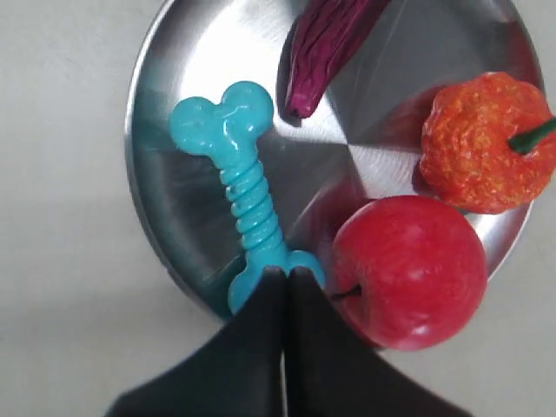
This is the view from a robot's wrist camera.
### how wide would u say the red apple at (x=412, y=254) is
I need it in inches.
approx. 3.1 inches

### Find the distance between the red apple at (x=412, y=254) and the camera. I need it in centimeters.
approx. 21.1 centimeters

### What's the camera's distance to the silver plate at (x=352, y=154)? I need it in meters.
approx. 0.270 meters

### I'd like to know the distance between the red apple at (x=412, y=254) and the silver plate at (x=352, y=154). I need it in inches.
approx. 3.2 inches

